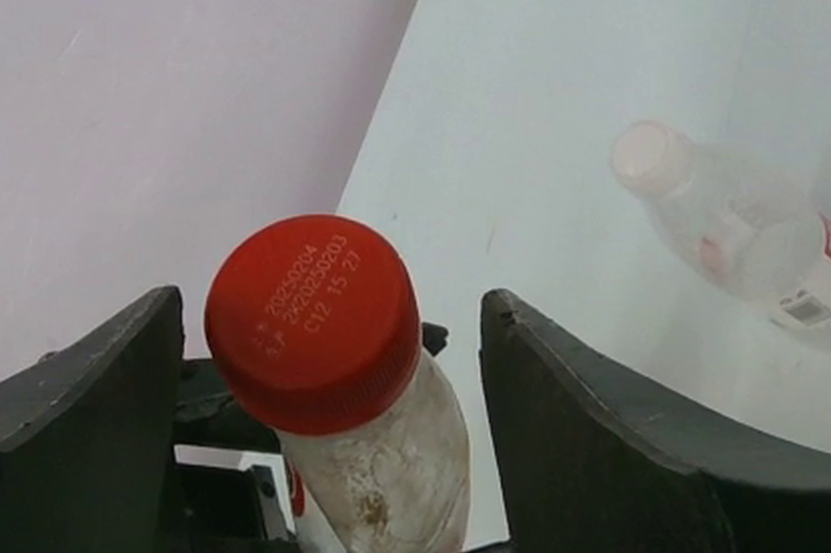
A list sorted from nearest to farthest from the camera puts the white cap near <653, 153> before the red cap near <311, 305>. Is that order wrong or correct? wrong
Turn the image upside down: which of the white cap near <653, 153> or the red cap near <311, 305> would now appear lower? the white cap
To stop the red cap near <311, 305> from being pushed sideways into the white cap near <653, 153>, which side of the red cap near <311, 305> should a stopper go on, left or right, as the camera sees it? right
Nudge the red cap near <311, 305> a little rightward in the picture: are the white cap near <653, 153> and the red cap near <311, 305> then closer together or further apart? closer together
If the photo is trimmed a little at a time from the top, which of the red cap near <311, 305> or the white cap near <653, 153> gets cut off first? the white cap
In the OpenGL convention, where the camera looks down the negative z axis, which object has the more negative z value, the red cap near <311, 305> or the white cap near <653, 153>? the white cap
